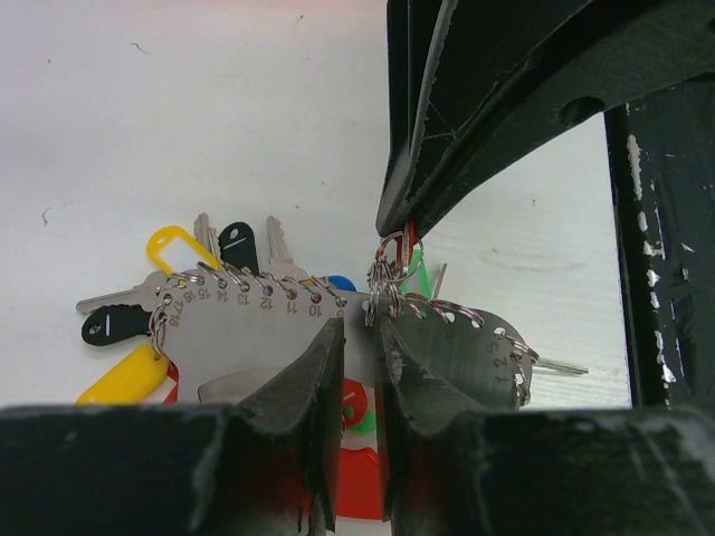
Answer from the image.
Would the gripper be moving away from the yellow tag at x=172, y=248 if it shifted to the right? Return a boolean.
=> true
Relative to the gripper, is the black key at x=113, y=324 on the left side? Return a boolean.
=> true
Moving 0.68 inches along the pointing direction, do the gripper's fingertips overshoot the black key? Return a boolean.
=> false
